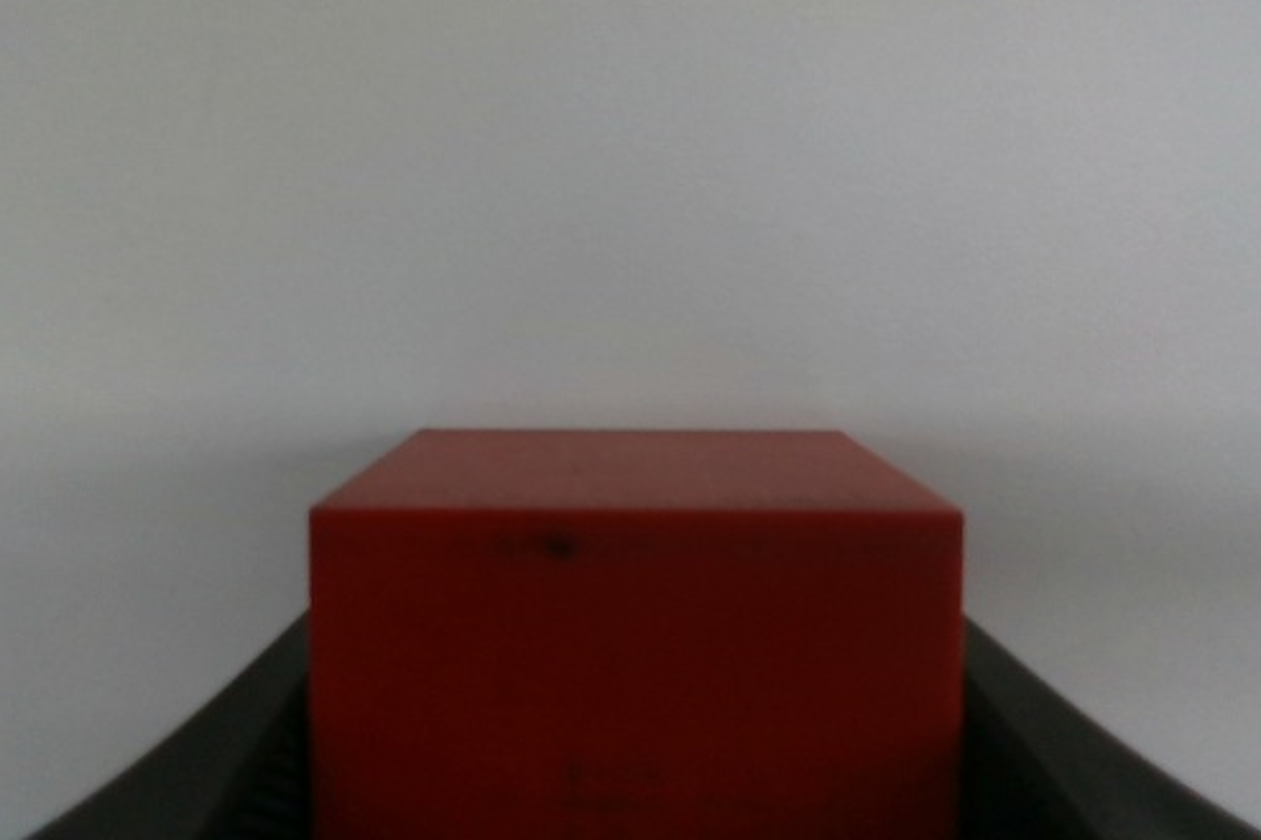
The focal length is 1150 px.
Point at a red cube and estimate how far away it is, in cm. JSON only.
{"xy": [634, 614], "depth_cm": 9.0}
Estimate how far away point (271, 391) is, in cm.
14.3
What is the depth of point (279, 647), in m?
0.102
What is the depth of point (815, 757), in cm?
9.2
